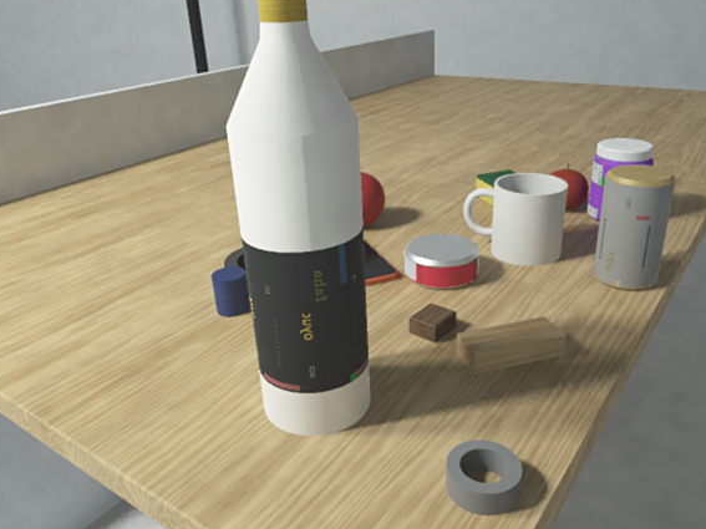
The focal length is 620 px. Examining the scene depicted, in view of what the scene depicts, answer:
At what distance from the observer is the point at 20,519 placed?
46.62 inches

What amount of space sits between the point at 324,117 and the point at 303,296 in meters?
0.122

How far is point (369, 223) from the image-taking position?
84.5cm

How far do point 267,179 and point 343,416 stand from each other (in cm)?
19.6

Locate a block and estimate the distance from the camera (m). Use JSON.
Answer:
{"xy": [432, 323], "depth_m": 0.581}

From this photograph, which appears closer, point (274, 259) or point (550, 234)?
point (274, 259)

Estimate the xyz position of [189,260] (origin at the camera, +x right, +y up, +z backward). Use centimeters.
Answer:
(-20.6, 0.5, -78.3)

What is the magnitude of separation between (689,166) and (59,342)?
3.245 feet

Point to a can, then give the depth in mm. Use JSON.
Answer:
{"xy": [633, 225], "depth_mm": 624}

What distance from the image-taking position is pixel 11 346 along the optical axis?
616 millimetres

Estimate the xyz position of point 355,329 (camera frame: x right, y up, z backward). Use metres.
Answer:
(0.002, -0.048, -0.455)

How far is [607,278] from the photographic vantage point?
663 mm

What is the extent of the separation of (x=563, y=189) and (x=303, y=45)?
0.418m

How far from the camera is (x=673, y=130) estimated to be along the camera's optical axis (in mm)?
1259

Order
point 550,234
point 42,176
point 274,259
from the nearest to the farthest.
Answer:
point 274,259 < point 550,234 < point 42,176

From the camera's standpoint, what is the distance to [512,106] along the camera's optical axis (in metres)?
1.540

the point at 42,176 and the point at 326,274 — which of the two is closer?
the point at 326,274

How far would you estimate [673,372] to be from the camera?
169.6 centimetres

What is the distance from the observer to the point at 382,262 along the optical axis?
0.733 metres
